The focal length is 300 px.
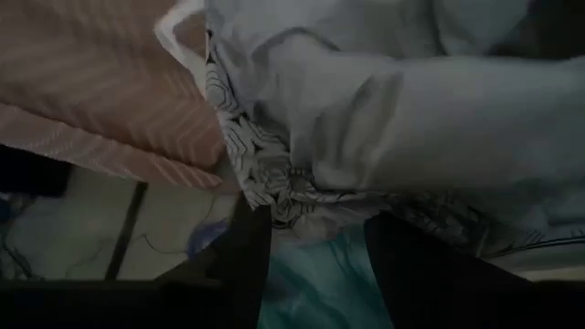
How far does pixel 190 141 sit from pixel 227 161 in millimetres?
242

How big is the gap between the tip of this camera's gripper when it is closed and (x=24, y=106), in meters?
0.802

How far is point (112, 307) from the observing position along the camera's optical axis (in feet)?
0.116

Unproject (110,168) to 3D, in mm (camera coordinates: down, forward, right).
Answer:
(4, 831, -522)

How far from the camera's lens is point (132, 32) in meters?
0.826

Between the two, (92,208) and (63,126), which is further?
(92,208)

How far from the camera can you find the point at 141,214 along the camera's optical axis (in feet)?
4.467

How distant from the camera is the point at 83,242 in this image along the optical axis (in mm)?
1441

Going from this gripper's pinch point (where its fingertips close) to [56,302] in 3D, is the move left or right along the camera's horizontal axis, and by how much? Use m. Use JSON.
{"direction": "left", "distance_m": 0.039}

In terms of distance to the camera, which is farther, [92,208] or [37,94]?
[92,208]

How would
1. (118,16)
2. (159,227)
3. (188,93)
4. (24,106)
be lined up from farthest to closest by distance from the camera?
(159,227), (188,93), (118,16), (24,106)

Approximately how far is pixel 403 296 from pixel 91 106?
0.872m

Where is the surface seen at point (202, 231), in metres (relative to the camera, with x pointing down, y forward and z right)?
(0.269, 1.230, -0.383)

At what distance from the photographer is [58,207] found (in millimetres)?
1565

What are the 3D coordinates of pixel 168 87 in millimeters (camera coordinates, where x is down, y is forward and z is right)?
(-266, 980, -419)

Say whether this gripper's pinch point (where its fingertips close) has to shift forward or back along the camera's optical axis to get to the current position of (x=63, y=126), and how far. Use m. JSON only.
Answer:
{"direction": "forward", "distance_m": 0.585}

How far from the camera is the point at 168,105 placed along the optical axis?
0.962 meters

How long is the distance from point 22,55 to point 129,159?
333mm

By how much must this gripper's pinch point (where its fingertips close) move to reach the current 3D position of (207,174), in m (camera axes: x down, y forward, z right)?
(0.008, 1.068, -0.354)

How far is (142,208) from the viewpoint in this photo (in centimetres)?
136.7

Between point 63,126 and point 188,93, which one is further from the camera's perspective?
point 188,93

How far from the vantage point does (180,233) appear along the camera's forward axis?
1264 millimetres

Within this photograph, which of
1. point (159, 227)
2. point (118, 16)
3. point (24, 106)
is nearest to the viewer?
point (24, 106)

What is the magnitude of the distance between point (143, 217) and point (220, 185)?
0.421 m

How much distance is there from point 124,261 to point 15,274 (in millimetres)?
741

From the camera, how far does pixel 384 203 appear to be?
3.94 inches

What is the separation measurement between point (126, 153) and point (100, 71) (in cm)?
22.4
